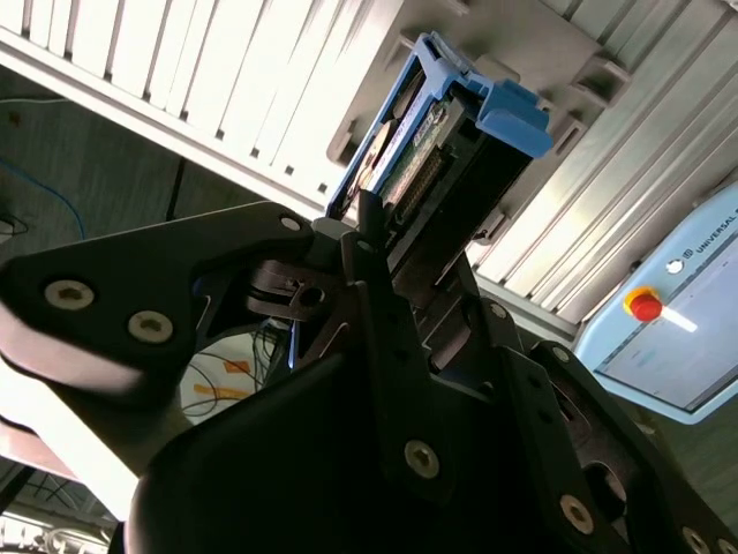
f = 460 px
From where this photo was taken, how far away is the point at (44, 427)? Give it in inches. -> 2.8 in.
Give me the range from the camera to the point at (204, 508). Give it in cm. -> 5.4 cm.
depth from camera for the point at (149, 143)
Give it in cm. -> 134.1 cm.
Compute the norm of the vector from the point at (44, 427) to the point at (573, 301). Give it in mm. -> 564 mm.
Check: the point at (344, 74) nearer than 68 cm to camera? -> Yes.
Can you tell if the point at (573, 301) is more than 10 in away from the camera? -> Yes.
